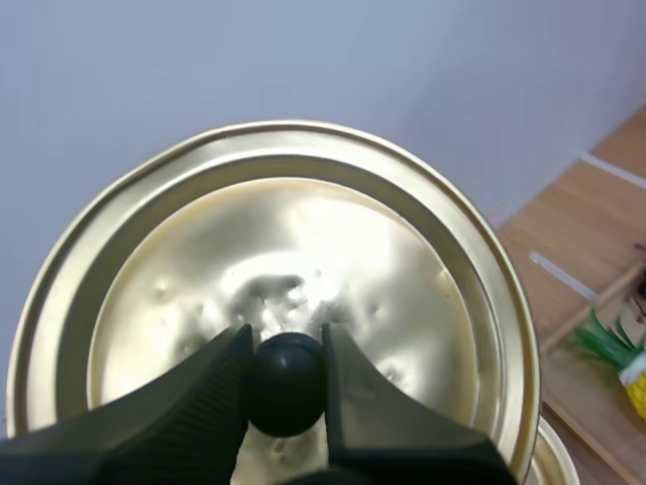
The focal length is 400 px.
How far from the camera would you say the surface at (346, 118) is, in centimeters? Looks like 30.4 centimeters.
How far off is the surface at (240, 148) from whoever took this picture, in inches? About 5.7 inches.
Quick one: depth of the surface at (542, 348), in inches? I'd say 16.1 inches.
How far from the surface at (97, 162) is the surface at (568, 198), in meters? It's about 0.538 meters.
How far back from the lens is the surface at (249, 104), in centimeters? Estimated at 25.7 centimeters.
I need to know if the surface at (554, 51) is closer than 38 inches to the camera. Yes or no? yes
